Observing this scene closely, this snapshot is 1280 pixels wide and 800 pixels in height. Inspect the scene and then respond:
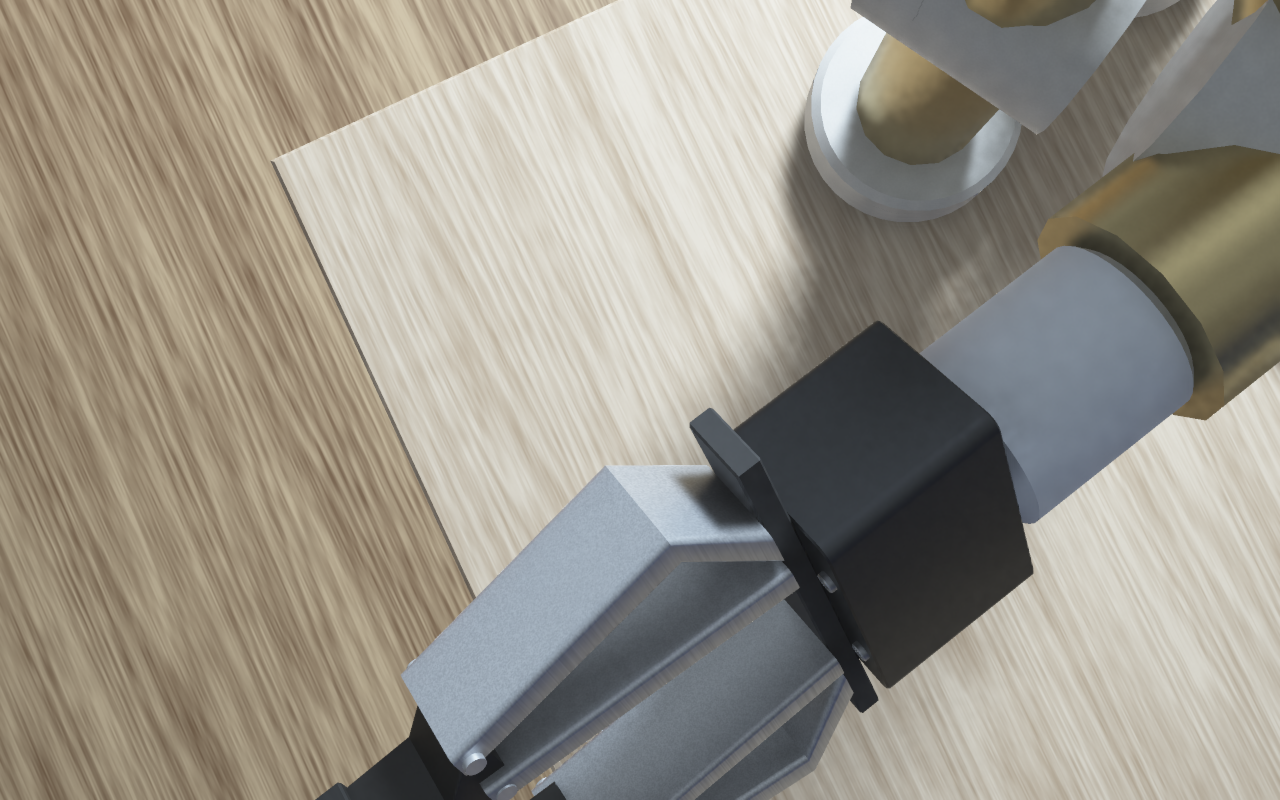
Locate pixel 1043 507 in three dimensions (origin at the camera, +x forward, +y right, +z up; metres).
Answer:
(0.306, 0.089, -0.024)

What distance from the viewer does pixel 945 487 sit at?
28.4 cm

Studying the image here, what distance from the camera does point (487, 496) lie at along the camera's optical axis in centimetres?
67.7

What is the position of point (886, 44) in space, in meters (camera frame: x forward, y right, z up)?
(0.581, 0.103, 0.148)

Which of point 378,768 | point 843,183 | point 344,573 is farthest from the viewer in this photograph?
point 344,573

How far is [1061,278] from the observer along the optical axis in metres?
0.309

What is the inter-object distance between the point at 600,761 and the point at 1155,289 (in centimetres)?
16.5

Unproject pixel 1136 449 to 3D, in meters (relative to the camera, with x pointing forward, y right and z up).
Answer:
(0.679, 0.242, -0.024)

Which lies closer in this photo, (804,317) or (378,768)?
(378,768)

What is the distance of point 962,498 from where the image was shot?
0.290 meters

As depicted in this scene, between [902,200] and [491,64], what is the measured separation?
21.4cm

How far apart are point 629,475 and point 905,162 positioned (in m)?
0.419

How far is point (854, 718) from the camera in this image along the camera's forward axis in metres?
0.670

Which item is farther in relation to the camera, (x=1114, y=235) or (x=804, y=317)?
(x=804, y=317)

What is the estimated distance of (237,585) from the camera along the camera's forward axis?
1.610m

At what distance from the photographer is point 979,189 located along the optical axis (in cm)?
65.6

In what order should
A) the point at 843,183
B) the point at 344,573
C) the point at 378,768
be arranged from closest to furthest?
1. the point at 378,768
2. the point at 843,183
3. the point at 344,573

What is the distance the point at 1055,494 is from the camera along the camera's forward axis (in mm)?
305

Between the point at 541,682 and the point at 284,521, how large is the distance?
4.628 feet

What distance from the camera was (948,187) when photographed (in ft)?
2.142

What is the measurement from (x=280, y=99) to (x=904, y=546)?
1.495m

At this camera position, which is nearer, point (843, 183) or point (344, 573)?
point (843, 183)

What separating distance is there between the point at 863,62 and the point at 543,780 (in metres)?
0.430
